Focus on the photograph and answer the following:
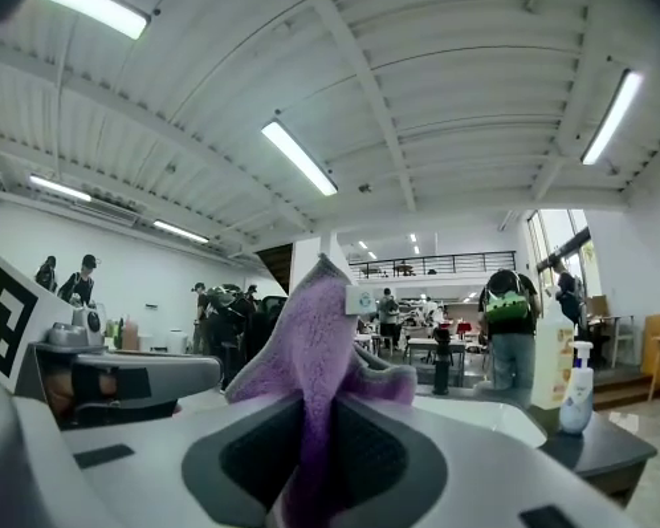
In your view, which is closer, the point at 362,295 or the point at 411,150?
the point at 362,295

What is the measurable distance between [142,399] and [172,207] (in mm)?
4285

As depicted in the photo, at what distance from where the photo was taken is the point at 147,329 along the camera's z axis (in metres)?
3.349

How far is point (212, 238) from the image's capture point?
4010 mm

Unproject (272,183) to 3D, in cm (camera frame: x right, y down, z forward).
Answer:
(-84.9, -122.5, 289.4)

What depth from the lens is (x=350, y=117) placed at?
72.48 inches

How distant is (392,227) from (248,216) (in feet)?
8.988

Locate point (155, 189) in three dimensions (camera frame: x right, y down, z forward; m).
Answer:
(-2.880, -1.369, 2.646)

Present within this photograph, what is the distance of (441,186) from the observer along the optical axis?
2670 mm

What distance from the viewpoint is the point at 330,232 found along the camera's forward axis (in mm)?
3690

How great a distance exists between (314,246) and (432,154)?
261.0 cm

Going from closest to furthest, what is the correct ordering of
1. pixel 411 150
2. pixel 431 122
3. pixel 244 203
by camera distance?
pixel 431 122, pixel 411 150, pixel 244 203

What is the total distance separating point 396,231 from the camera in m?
3.595

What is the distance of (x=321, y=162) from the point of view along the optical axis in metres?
2.487

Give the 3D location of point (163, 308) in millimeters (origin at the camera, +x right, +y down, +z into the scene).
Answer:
(-3914, 933, 3754)

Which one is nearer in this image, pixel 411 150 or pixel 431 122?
pixel 431 122

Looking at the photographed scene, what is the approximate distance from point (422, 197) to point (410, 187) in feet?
1.775

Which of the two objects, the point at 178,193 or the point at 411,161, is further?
the point at 178,193

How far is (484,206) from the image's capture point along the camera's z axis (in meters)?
2.572

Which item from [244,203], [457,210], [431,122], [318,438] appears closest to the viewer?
[318,438]

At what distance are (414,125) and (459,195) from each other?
1459 mm

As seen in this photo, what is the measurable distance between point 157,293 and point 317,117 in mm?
4754

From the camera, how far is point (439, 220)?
9.812 feet
